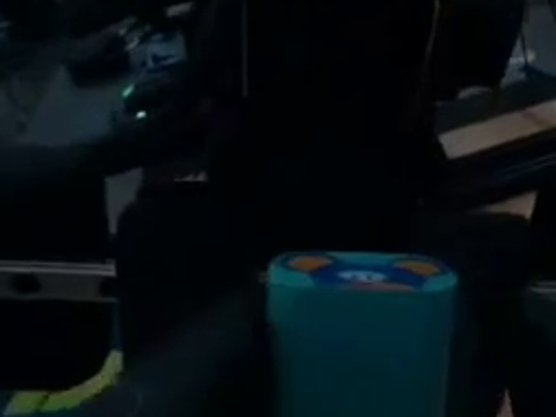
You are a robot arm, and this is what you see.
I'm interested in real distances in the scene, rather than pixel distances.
Measured point to point, the point at 512,179 and the point at 142,40 are 75.5 cm apart.
The picture puts the point at 490,259 at a depth of 15.3 cm.
Measured from the camera, the point at 309,389 is 9.4 cm away.
Of the point at 433,325 and the point at 142,40, nearest the camera position is the point at 433,325.
From where the picture was taken, the point at 512,179 is about 62.1 cm away.
The point at 230,338 lies at roughly 8.4 cm from the camera.
Going straight from the point at 230,338 to the point at 433,325 covers 2.6 cm.
